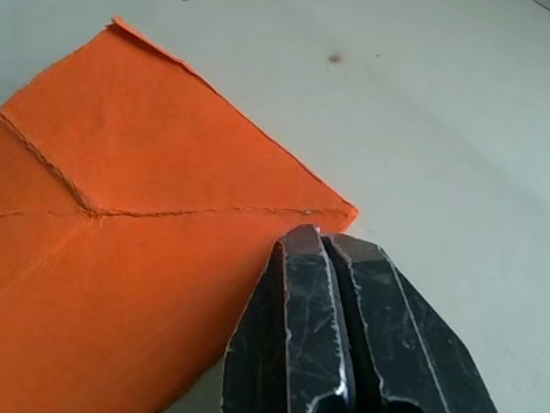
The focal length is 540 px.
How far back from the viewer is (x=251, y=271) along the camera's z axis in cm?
10.5

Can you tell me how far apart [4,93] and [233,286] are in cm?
7.7

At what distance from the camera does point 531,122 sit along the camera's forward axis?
0.403 feet

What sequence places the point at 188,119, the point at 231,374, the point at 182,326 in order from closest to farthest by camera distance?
the point at 231,374
the point at 182,326
the point at 188,119

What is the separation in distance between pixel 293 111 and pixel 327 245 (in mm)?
43

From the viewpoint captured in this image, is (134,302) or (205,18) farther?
(205,18)

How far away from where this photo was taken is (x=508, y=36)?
136 millimetres

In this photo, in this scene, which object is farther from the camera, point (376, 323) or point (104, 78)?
point (104, 78)

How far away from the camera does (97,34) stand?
140 mm

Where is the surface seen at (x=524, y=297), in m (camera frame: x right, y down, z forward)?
(0.048, 0.017, 0.101)

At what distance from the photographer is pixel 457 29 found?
0.14m

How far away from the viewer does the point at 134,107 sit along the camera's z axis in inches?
4.90

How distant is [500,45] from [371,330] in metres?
0.10

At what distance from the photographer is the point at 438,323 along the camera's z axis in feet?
0.23

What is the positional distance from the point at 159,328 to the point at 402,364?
52 mm

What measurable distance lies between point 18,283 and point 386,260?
0.230ft

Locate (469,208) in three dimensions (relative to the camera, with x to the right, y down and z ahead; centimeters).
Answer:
(4.1, 0.0, 11.2)

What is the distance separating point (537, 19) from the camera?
0.14m

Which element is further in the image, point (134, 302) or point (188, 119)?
point (188, 119)

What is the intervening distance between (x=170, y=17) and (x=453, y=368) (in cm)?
11.7

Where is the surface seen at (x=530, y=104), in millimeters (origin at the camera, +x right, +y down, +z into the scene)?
(61, -24, 125)

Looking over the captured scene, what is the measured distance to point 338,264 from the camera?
83mm

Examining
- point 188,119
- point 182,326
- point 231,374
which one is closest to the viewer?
point 231,374
